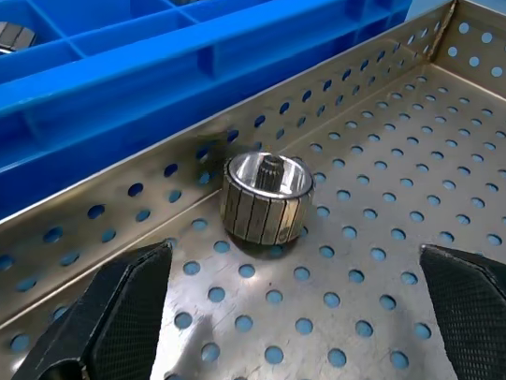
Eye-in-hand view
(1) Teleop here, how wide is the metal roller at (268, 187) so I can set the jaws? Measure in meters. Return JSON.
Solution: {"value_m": 0.034}
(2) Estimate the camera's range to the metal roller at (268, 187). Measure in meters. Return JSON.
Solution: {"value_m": 0.145}
